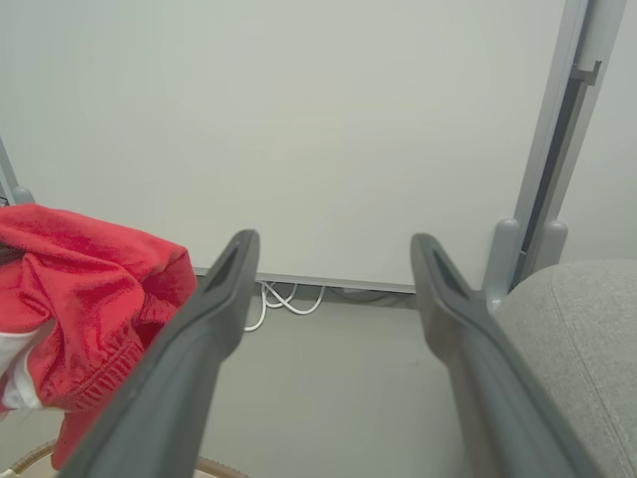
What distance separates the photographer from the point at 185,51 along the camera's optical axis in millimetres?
595

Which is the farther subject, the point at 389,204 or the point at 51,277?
the point at 389,204

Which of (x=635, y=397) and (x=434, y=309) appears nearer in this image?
(x=434, y=309)

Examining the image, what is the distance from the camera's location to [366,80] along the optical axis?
0.571 m

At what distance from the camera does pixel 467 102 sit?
56.1cm

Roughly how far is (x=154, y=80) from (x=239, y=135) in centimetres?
16.0

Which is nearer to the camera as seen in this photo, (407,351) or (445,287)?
(445,287)

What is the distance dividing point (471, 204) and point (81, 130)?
710mm

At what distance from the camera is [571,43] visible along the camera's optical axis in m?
0.497

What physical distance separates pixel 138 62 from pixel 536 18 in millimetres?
605

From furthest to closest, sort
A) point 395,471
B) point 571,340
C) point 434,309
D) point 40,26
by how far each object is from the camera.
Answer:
point 40,26 → point 395,471 → point 571,340 → point 434,309

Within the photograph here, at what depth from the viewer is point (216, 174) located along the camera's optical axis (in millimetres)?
698

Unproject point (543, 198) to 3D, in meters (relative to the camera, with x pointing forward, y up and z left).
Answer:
(0.629, 0.069, -0.386)

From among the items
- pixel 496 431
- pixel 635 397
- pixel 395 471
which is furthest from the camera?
pixel 395 471

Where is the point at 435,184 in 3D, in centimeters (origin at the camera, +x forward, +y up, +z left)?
(63.8, 9.3, -19.9)

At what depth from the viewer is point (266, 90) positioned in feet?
1.985

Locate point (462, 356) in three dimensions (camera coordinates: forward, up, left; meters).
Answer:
(0.073, -0.023, -0.028)

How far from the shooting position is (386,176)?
25.39 inches

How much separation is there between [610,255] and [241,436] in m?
0.694

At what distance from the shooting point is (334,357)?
709 mm

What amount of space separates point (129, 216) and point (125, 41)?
33.2 cm

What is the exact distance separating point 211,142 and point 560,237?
633mm

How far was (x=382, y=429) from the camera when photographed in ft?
1.928
